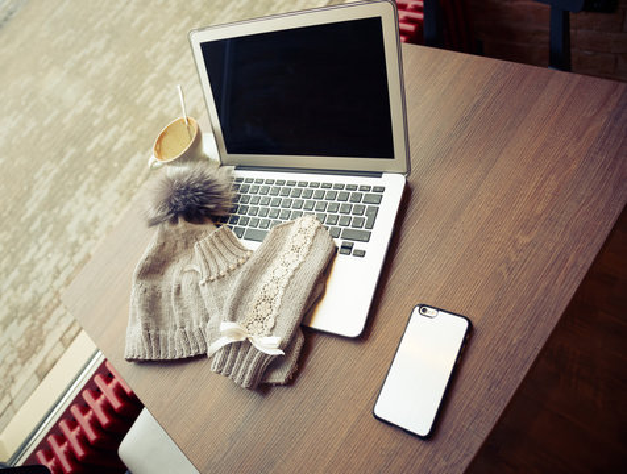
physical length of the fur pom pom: 0.137 m.
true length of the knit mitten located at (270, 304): 0.241 m.
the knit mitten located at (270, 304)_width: 0.100 m.
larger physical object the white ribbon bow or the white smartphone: The white smartphone.
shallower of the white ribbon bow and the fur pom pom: The white ribbon bow.
